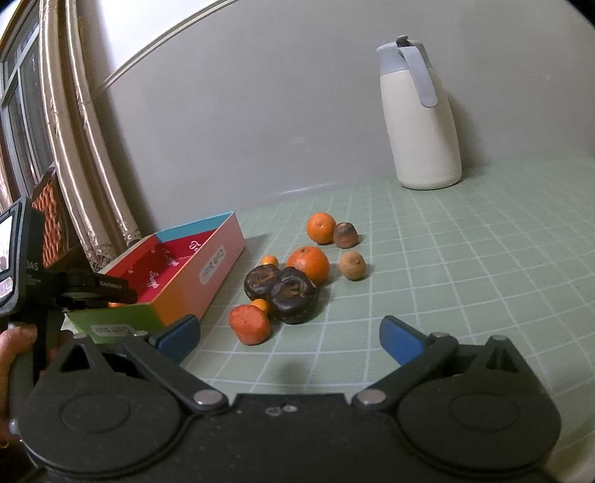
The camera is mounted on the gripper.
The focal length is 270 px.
From where this photo was taken, how far away is the cream thermos jug at 422,119?
About 375 mm
Is the red-orange fruit at 249,324 farther from the camera than the point at 362,148?
No
Along the viewing direction, how far away is the green checked tablecloth at 483,260?
About 224 mm
Distance from camera: which is greater, the point at 264,197 or the point at 146,305?
The point at 264,197
What's the depth of the point at 448,232 in this frame?
About 292 mm
What depth would a depth sensor at the camera report for the point at 239,93?
About 570 mm
What depth would a depth sensor at the camera report for the point at 478,139?
About 461 mm
